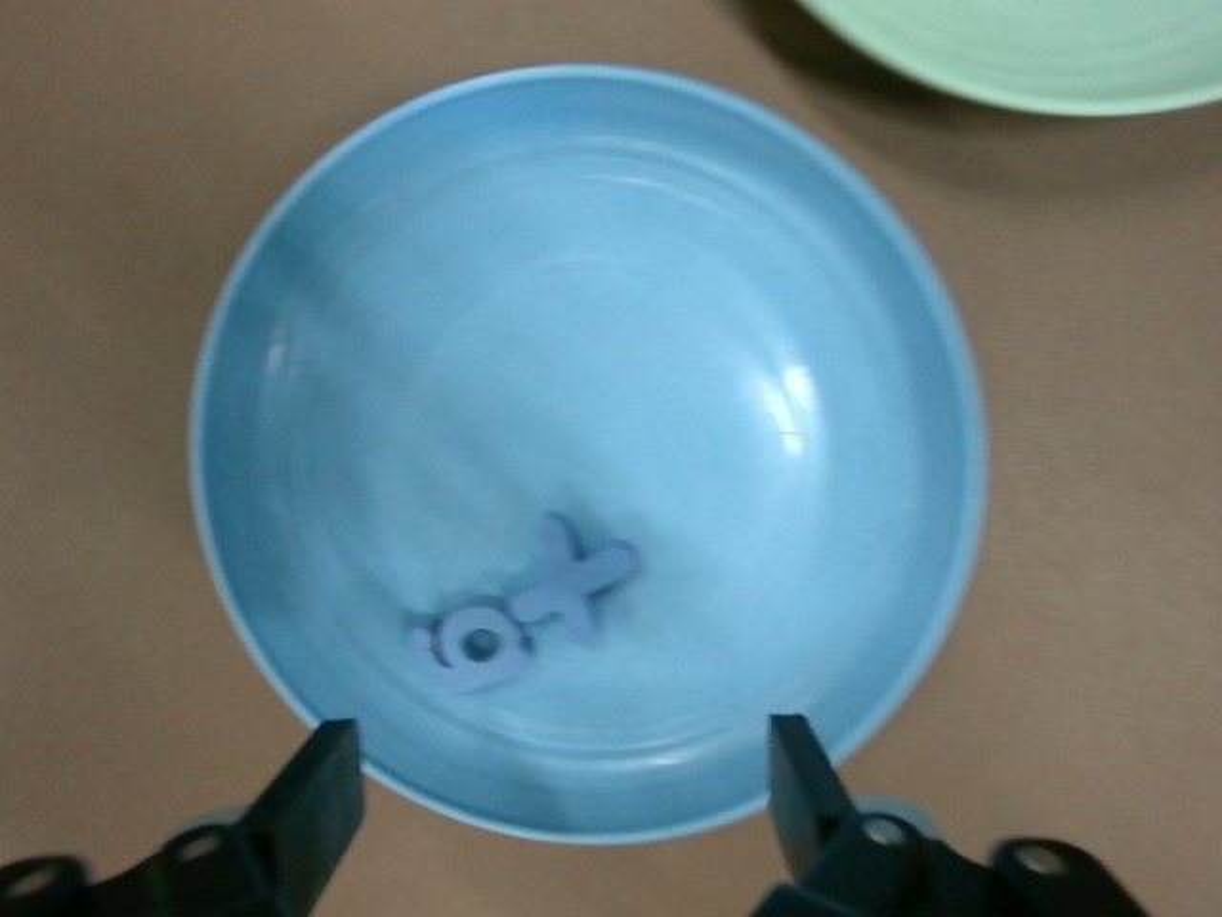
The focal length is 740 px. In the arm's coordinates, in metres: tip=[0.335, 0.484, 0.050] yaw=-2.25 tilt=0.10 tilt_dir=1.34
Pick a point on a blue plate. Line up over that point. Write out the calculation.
Blue plate: pixel (587, 295)
Spot straight below the gripper: (591, 640)
Gap right in the picture ~ 0.000 m
Gap up in the picture ~ 0.097 m
Picture right, in the arm's axes = (cos(yaw), sin(yaw)) = (cos(-2.25), sin(-2.25)) = (-0.628, -0.778)
Picture up, in the arm's axes = (-sin(yaw), cos(yaw)) = (0.778, -0.628)
Move = gap right * picture right + gap up * picture up = 0.000 * (-0.628, -0.778) + 0.097 * (0.778, -0.628) = (0.075, -0.061) m
New position = tip + move = (0.335, 0.484) + (0.075, -0.061) = (0.410, 0.423) m
Length of the move = sqrt(0.075**2 + (-0.061)**2) = 0.097 m
Lined up to begin with (within 0.02 m)? 0.097 >= 0.02, so no
